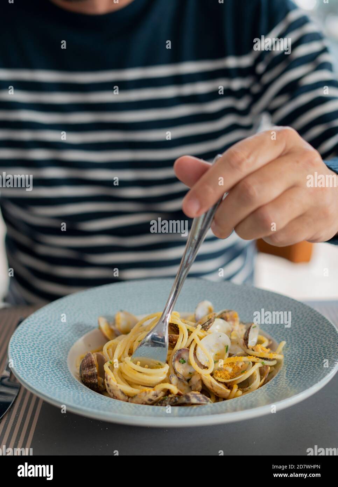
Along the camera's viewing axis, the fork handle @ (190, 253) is 582 mm out.
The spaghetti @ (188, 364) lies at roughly 566 mm from the camera.
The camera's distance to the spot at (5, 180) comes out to 881 mm.
